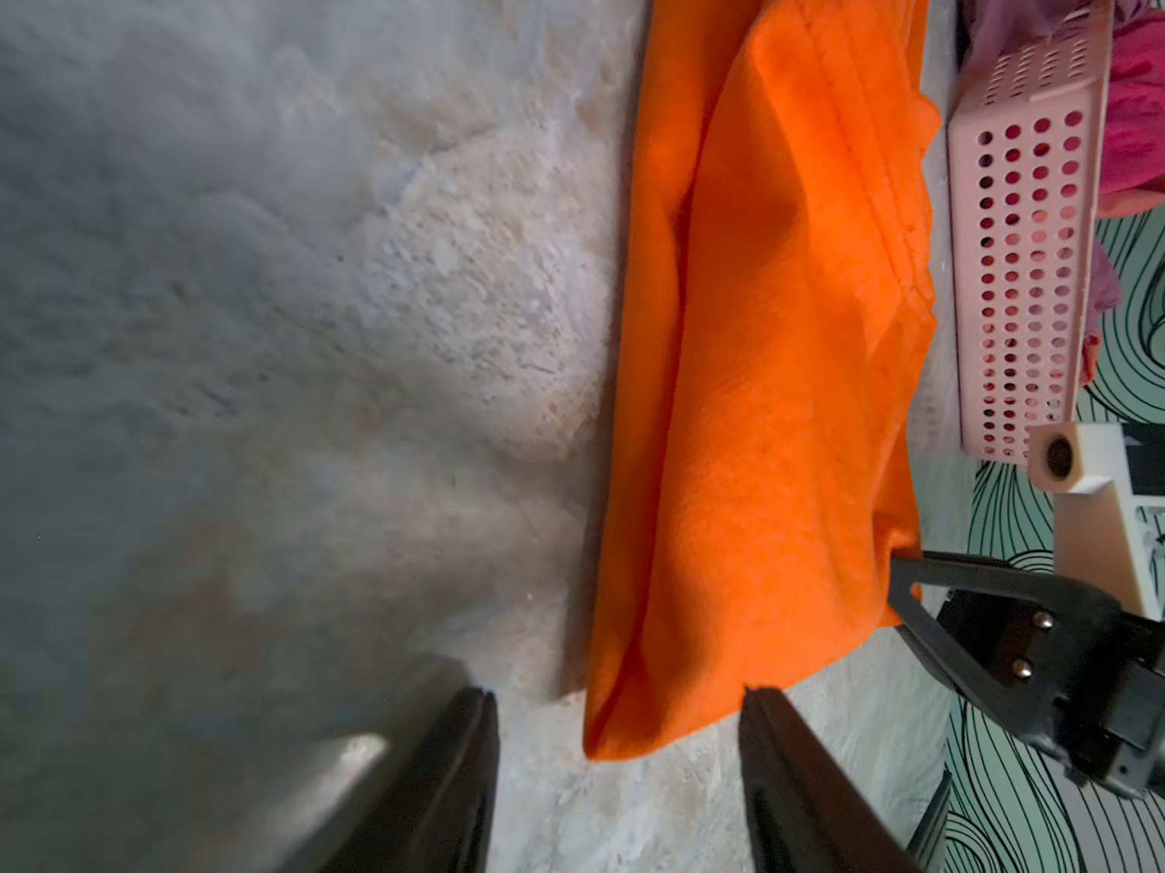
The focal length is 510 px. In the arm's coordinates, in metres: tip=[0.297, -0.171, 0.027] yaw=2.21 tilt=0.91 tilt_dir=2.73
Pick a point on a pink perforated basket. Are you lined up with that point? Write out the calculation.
Pink perforated basket: at (1026, 124)
Going straight down, the gripper lands at: (548, 674)
Gap right in the image ≈ 0.359 m
Gap up in the image ≈ 0.213 m
Image right, in the arm's axes = (cos(yaw), sin(yaw)) = (cos(2.21), sin(2.21)) = (-0.597, 0.803)
Image up, in the arm's axes = (-sin(yaw), cos(yaw)) = (-0.803, -0.597)
Move = gap right × image right + gap up × image up = 0.359 × (-0.597, 0.803) + 0.213 × (-0.803, -0.597) = (-0.385, 0.161) m
Target = tip + move = (0.297, -0.171) + (-0.385, 0.161) = (-0.088, -0.010) m
Length of the move = √((-0.385)² + 0.161²) = 0.417 m
Lined up (within 0.02 m)? 0.417 ≥ 0.02, so no
